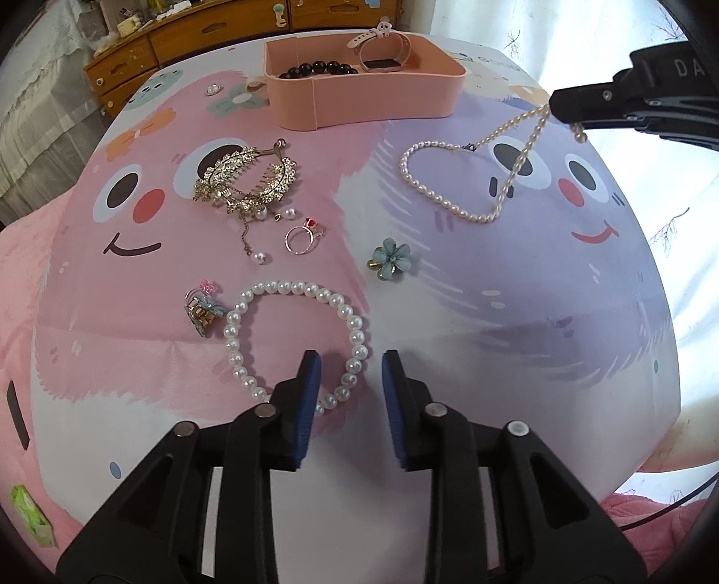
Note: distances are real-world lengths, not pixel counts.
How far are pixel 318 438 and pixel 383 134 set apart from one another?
214mm

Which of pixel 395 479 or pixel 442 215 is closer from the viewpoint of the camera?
pixel 395 479

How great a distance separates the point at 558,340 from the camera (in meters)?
0.14

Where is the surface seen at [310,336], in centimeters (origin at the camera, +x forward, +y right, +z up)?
(13.9, -2.2, -2.8)

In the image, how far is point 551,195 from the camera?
0.18 meters

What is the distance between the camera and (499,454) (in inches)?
2.41

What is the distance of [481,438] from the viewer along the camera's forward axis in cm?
6.7

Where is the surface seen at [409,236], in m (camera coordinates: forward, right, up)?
(0.161, 0.034, 0.027)

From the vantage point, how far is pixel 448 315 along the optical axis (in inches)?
5.66

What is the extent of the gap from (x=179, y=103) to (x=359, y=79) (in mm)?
236

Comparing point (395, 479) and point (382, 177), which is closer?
point (395, 479)

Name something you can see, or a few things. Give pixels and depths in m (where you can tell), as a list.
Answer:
- blue flower brooch [393, 263]: 0.145 m
- small blue flower clip [205, 310]: 0.137 m
- red stone [301, 238]: 0.160 m
- large-pearl bracelet [234, 333]
- necklace [432, 189]
- gold hair comb [243, 180]: 0.178 m

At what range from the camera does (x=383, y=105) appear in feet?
0.63

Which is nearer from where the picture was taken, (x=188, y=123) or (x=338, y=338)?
(x=338, y=338)

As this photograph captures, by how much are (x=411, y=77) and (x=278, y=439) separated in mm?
236

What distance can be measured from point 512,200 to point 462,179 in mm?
43

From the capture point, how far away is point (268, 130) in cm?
20.0

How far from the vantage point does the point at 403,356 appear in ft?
0.44
